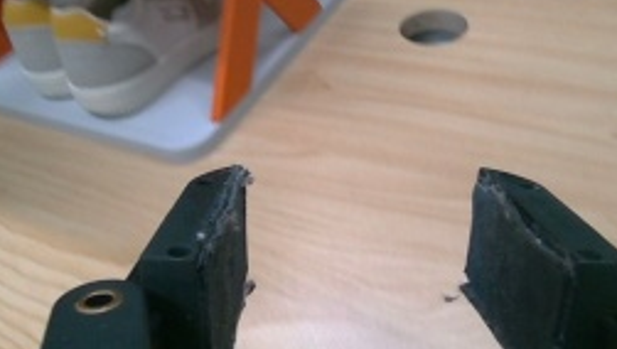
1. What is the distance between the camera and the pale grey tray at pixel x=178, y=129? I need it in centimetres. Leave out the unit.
33.7
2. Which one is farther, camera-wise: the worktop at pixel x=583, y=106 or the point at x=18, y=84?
point at x=18, y=84
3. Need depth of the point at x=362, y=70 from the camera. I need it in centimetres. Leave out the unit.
36.9
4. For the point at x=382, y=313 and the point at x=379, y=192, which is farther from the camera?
point at x=379, y=192
